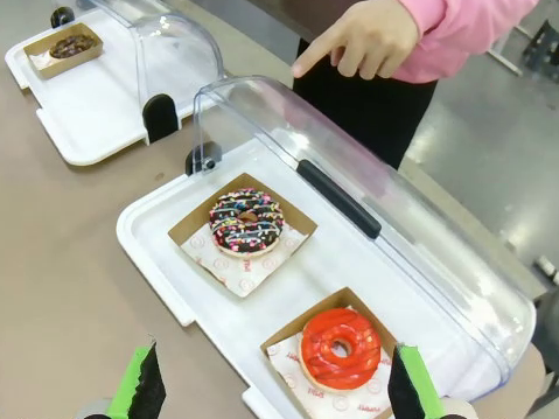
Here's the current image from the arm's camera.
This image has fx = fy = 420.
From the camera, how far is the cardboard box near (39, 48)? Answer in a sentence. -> That's 73.9 cm.
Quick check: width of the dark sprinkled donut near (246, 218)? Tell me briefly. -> Around 9.1 cm across.
